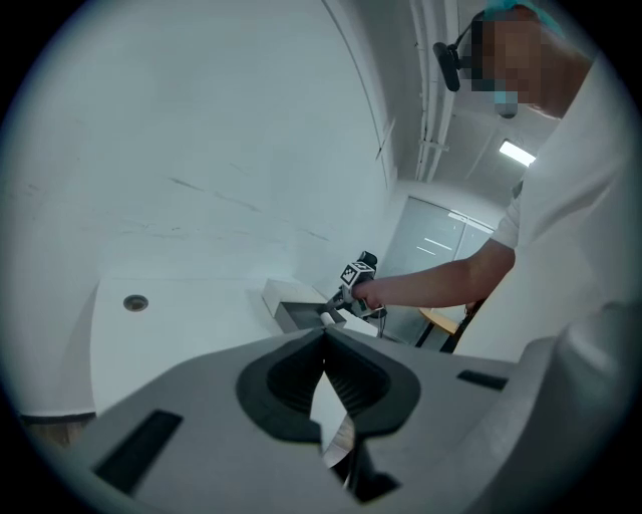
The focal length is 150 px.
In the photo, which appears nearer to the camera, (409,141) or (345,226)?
(345,226)

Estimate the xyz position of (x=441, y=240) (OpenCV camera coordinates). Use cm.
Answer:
(198.0, -25.5, 211.2)

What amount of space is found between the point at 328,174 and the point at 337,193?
0.191 metres

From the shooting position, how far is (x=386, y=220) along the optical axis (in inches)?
98.73

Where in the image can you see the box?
(296, 313)

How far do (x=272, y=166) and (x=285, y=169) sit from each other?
7.2cm

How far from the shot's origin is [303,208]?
0.785 metres

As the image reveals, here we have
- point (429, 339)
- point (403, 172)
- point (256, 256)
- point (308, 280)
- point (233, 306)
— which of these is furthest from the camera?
point (403, 172)

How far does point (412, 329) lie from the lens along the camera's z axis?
221.9cm

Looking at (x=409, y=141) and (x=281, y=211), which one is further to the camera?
(x=409, y=141)

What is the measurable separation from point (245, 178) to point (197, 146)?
0.615ft

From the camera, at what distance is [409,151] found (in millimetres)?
2143

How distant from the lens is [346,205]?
1.186 meters

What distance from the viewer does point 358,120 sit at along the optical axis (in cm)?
83.7

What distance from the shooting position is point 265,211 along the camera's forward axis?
1.927ft

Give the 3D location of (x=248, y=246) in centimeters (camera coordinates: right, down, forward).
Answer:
(-30.0, -3.8, 58.2)

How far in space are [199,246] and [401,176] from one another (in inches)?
118.01

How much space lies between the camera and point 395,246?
97.72 inches
